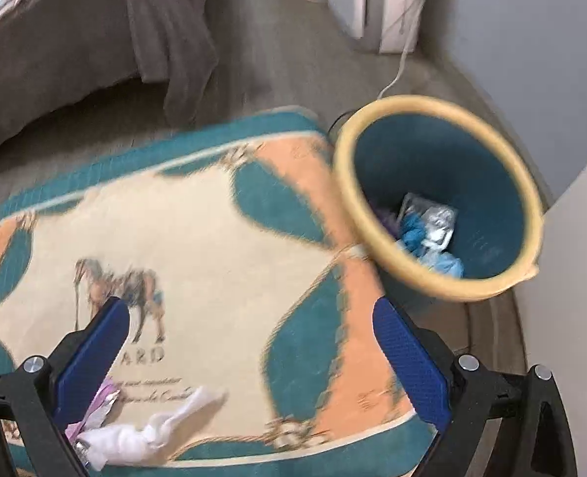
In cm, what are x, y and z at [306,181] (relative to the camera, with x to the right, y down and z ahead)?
(1.4, -6.1, 32.0)

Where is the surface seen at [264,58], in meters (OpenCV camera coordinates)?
(-0.078, -0.578, 0.853)

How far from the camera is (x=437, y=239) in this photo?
1.470 ft

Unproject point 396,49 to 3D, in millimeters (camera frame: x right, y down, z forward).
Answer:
(379, -632, 853)

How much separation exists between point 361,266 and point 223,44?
1023mm

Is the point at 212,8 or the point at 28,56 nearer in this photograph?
the point at 28,56

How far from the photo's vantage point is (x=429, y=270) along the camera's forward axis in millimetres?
237

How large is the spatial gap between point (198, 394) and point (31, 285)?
26.7cm

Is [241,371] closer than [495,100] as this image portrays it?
Yes

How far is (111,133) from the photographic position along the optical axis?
71.9cm

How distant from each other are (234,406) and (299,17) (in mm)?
1332

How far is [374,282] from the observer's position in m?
0.27

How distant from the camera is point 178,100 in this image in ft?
2.22

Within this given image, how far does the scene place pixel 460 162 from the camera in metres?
0.38

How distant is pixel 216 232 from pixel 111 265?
0.13 m

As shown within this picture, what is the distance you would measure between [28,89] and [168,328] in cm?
84.3

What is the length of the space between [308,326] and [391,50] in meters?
0.99

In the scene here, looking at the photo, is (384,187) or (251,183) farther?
(384,187)

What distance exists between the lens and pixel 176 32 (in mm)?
560

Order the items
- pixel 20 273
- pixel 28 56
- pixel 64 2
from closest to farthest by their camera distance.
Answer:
pixel 20 273
pixel 64 2
pixel 28 56

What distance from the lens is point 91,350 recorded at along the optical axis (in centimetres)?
7.2

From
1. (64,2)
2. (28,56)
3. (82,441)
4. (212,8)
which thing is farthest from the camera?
(212,8)

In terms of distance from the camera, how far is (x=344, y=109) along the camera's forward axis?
72.3 cm
